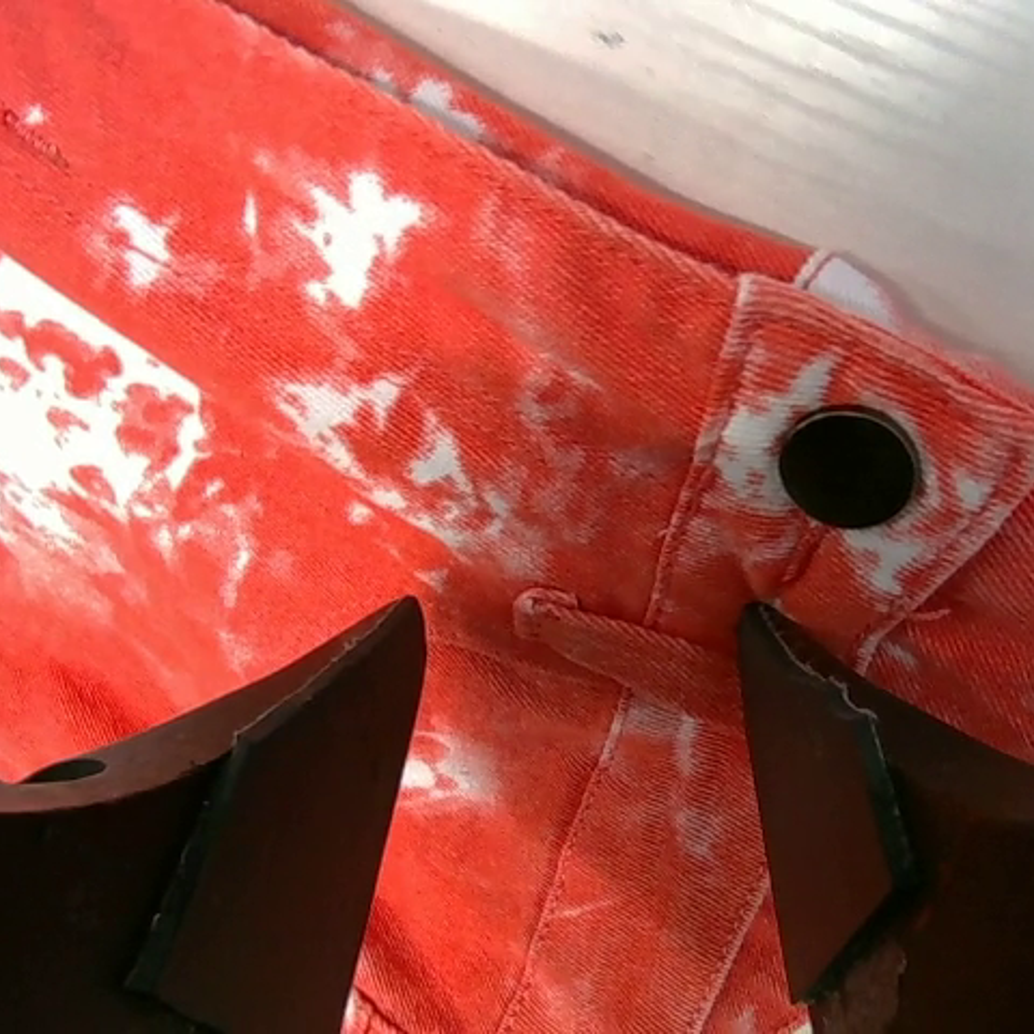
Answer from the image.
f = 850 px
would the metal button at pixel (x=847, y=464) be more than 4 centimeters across No
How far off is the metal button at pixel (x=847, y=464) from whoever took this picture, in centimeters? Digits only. 12.1
